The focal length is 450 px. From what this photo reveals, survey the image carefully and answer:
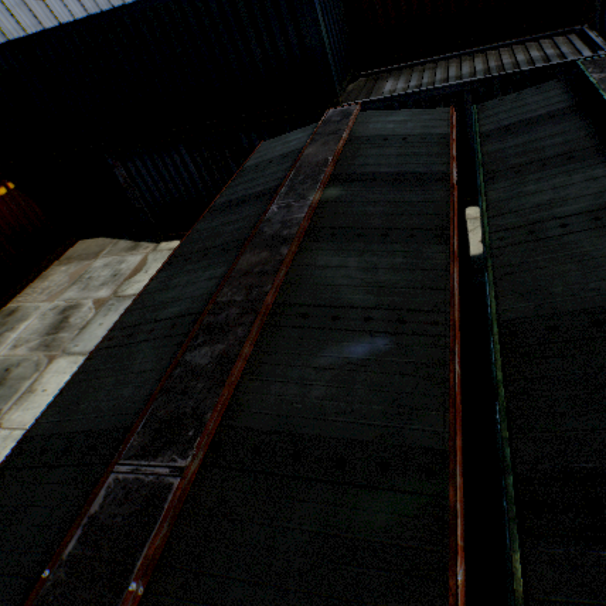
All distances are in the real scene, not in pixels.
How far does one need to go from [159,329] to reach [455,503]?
2.84m

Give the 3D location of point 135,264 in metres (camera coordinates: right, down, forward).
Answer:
(-4.81, -1.18, 13.59)

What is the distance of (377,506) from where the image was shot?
2438mm

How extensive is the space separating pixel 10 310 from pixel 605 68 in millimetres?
14994

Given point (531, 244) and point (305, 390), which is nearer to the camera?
point (305, 390)

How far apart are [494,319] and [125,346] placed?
3.12m

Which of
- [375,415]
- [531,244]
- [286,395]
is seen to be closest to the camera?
[375,415]

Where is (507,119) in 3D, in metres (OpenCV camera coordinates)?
(2.65, -2.37, 5.44)

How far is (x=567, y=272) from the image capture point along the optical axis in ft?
10.4

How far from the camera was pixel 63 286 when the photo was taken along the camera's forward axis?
1385 cm

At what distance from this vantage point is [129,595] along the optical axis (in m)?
2.22

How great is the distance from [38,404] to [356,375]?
9.08 metres

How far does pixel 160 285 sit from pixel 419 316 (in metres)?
2.82

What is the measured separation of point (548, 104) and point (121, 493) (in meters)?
5.99

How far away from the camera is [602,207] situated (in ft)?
11.4

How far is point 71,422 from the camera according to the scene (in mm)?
3671

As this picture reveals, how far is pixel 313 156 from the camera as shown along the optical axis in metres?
5.57

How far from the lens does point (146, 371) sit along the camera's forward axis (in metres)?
3.73

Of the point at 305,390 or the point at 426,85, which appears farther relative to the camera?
the point at 426,85

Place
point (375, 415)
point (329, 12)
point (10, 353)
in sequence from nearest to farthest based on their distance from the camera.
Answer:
1. point (375, 415)
2. point (329, 12)
3. point (10, 353)

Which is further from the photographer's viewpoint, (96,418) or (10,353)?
(10,353)

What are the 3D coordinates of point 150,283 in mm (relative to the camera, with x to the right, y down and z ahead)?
(-1617, -225, 5045)

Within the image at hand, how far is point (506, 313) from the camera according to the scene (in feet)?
10.4
